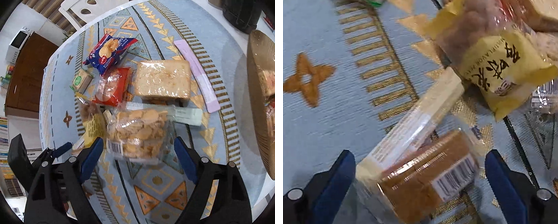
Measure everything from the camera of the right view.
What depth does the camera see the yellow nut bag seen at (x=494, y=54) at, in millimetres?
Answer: 116
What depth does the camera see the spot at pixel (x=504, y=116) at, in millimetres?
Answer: 146
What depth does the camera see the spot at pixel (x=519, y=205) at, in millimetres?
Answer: 73
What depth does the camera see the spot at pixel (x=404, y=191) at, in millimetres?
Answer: 106
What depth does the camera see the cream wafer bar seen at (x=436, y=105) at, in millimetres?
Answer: 140
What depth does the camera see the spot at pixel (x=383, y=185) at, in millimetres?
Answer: 105
